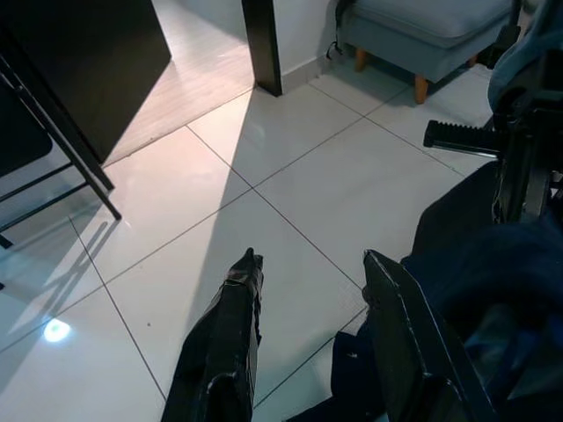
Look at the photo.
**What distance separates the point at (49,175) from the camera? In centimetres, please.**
96.2 centimetres

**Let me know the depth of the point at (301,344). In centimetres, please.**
88.7 centimetres

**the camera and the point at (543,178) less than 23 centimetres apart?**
yep

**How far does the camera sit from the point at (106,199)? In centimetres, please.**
105.9 centimetres

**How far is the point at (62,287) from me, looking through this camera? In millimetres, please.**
997 millimetres

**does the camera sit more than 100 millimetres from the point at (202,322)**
nope

